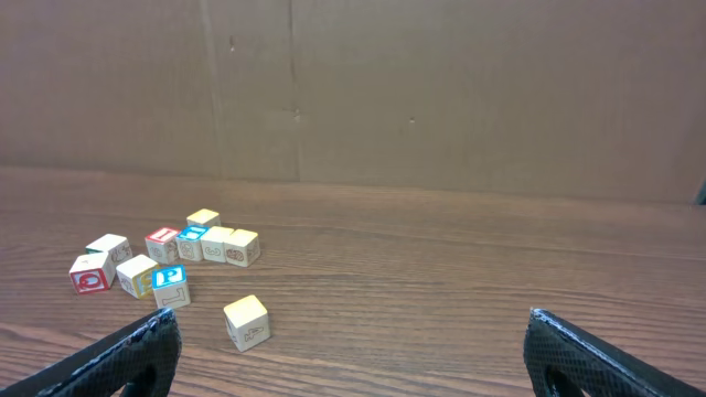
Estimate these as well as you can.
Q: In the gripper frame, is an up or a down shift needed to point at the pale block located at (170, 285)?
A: down
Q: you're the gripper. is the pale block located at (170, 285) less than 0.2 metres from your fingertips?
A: no
